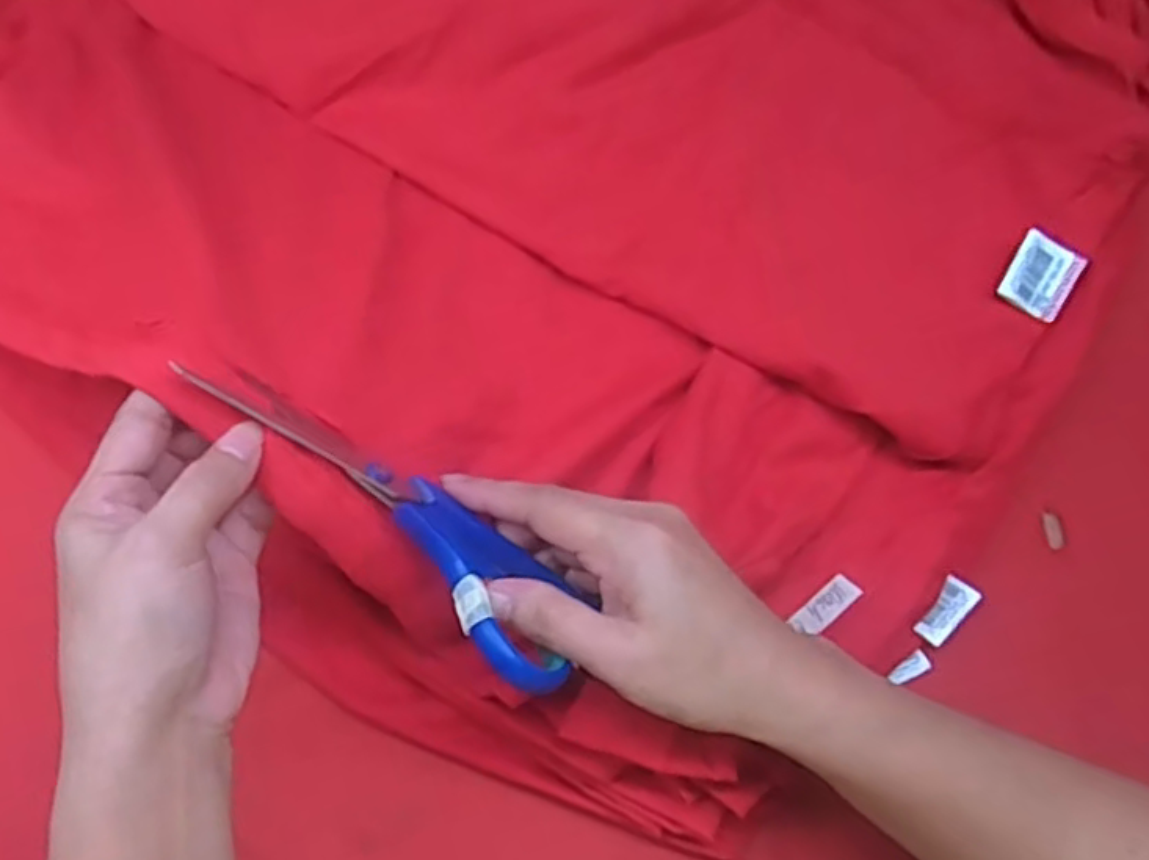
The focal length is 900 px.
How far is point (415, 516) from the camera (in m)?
0.320
